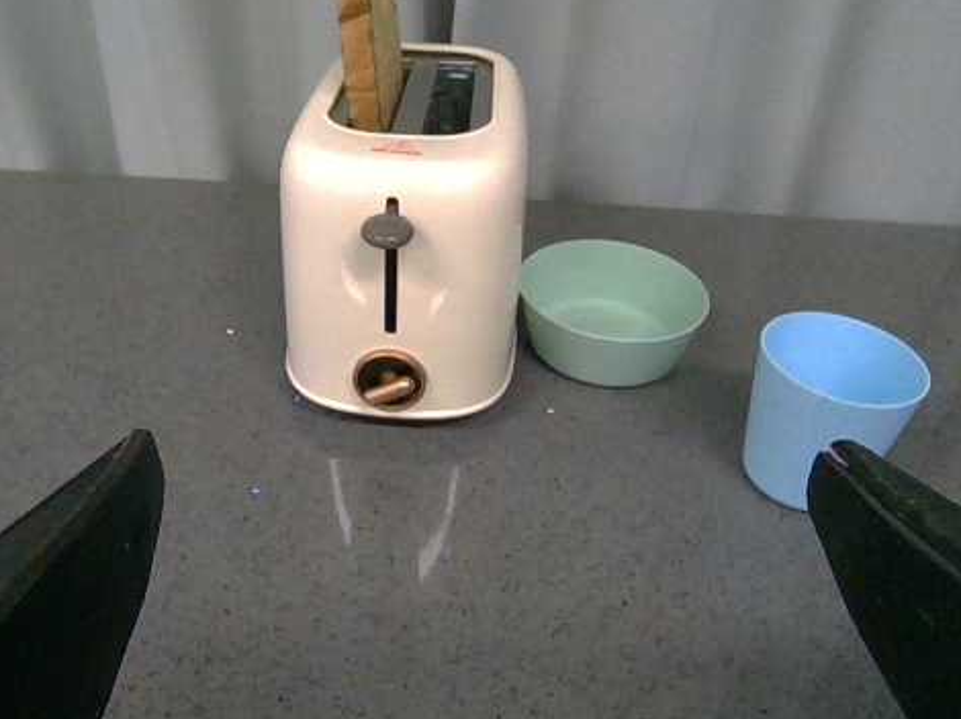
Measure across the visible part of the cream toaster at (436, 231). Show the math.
Actual size ~ 12.1 cm
Edges: (283, 231), (522, 231)
Size in the image = 522 - 283 = 239 px
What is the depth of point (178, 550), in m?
0.389
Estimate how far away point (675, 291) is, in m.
0.545
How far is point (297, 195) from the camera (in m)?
0.395
